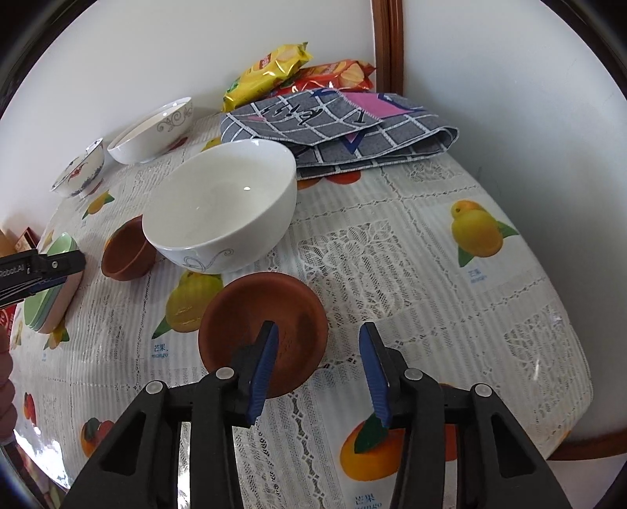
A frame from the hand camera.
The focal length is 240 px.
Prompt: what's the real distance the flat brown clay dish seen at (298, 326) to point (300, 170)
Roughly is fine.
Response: 6 inches

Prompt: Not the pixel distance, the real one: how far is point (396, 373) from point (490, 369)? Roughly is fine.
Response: 4 inches

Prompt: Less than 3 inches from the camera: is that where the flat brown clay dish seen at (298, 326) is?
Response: no

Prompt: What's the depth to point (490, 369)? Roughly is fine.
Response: 5 inches

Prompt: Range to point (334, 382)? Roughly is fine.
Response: 5 inches

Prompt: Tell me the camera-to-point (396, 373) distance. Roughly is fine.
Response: 3 inches

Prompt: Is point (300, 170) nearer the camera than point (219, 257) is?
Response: no

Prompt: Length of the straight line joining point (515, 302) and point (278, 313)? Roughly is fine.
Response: 7 inches

